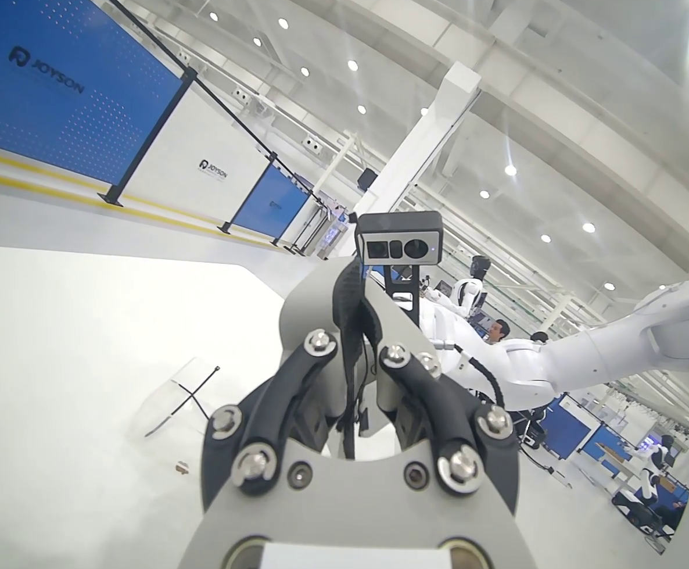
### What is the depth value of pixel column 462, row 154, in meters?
The z-distance from the camera to pixel column 462, row 154 is 4.279 meters.

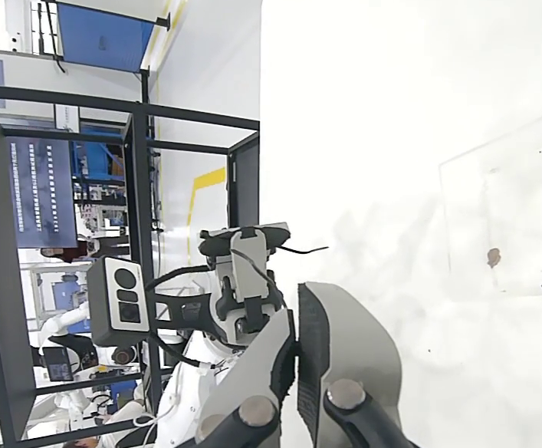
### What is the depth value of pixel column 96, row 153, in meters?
The z-distance from the camera to pixel column 96, row 153 is 2.746 meters.

